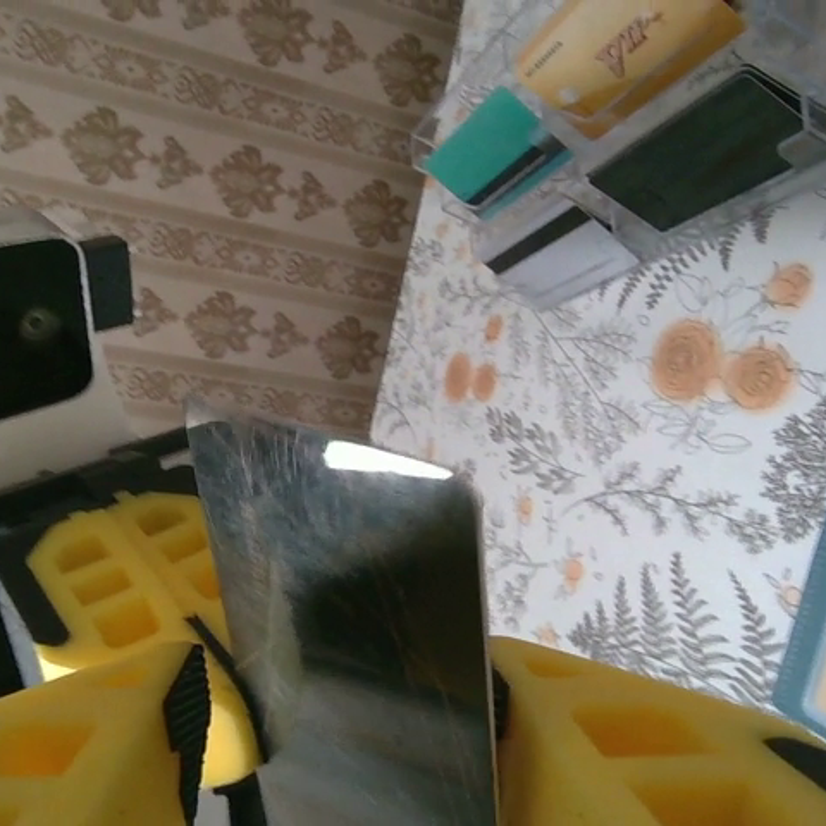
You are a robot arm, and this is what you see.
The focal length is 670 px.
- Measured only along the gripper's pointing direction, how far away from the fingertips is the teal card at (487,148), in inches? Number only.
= 13.1
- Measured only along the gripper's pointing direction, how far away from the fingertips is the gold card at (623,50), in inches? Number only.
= 10.1
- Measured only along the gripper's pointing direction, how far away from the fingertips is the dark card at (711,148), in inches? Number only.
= 9.0
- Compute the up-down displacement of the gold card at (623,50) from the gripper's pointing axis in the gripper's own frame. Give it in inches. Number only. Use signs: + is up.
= 3.6
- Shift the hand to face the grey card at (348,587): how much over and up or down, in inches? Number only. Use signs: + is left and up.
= 0.0, 0.8
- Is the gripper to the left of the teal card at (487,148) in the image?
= Yes.
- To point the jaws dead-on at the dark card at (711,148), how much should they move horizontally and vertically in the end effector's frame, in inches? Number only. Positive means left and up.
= -6.4, 2.1
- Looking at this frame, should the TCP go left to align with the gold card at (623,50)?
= No.
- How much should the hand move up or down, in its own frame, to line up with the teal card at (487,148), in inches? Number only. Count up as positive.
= 1.8
